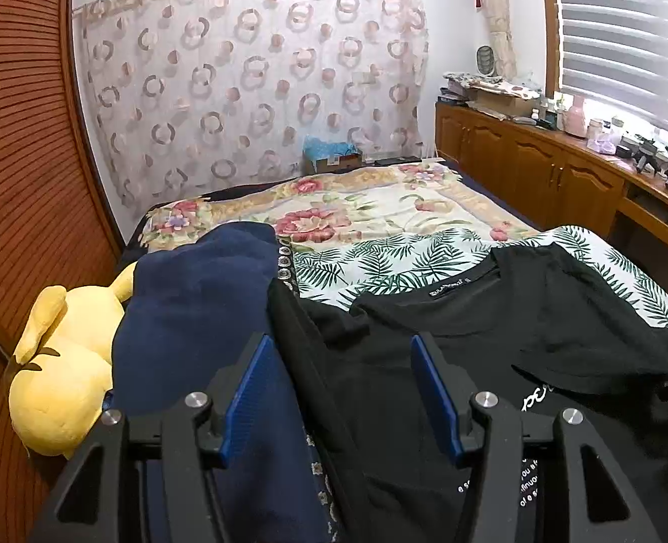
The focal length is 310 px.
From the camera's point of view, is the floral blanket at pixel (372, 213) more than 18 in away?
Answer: yes
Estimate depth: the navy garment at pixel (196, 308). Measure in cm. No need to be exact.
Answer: Its depth is about 23 cm.
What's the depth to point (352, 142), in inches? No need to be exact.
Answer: Close to 78 in.
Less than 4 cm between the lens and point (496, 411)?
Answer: no
